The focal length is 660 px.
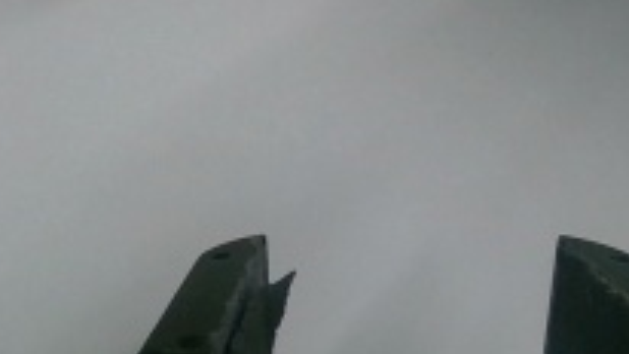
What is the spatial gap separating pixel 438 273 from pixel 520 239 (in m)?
0.03

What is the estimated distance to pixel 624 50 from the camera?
0.885 ft

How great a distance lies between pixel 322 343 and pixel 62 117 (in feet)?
0.36

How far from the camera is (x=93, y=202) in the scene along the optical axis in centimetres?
19.3

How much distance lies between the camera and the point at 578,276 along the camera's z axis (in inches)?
3.54

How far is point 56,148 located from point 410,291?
11.4cm

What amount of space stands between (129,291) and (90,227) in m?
0.02

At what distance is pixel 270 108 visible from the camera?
8.85 inches

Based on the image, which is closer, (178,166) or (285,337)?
(285,337)

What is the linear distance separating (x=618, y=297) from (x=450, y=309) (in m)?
0.10

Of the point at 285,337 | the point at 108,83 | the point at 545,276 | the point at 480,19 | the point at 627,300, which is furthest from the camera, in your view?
the point at 480,19

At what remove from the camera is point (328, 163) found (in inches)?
8.36

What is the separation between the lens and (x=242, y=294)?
86mm

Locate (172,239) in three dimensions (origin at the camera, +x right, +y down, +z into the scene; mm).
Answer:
(-40, 18, 188)

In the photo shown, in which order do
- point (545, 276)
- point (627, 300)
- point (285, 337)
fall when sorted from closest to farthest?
point (627, 300)
point (285, 337)
point (545, 276)

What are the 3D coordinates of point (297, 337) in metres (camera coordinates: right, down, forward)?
(-0.004, 0.042, 0.172)

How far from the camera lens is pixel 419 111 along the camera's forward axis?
232 mm

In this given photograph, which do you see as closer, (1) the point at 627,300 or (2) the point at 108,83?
(1) the point at 627,300

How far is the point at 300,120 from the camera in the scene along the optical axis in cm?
22.3

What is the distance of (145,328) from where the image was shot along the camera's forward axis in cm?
16.9

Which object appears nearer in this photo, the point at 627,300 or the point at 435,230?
the point at 627,300

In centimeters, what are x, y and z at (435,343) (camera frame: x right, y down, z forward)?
(3.3, 4.5, 17.5)

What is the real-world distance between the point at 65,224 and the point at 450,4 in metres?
0.17
